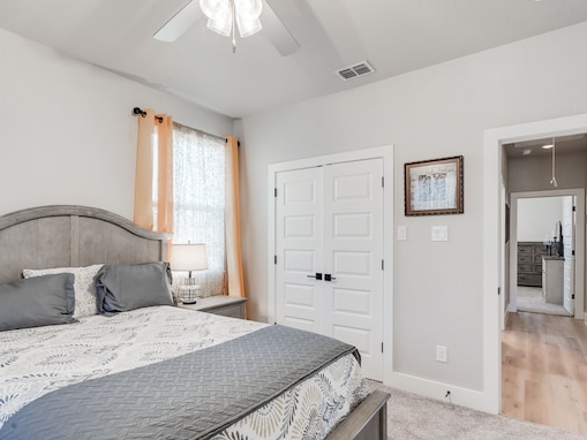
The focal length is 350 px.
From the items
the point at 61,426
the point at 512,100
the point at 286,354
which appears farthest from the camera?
the point at 512,100

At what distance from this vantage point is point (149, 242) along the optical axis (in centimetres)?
323

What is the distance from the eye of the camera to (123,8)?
238cm

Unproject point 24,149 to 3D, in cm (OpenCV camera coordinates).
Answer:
(-196, -52, 260)

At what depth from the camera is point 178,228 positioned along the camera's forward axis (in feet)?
11.7

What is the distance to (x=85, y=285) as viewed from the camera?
2581mm

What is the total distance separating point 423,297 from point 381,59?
6.51ft

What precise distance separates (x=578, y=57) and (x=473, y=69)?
637 millimetres

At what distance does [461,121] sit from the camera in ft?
9.04

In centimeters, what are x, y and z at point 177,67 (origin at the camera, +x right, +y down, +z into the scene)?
(-100, -131, 306)

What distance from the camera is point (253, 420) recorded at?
3.92ft

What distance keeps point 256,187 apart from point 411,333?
2255mm

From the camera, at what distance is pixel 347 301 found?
332 centimetres

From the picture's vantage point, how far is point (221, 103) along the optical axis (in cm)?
376

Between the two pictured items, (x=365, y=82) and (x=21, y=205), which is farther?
(x=365, y=82)

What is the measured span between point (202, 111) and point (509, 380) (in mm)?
4059

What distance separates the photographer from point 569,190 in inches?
222

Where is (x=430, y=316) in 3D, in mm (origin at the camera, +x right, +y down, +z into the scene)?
(1131, 793, 2839)

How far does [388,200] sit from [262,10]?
6.03 ft

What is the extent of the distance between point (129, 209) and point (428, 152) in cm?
268

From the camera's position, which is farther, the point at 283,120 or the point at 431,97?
the point at 283,120

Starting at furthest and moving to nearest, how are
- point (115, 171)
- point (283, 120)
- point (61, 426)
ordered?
point (283, 120) > point (115, 171) > point (61, 426)

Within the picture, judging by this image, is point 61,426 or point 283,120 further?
point 283,120
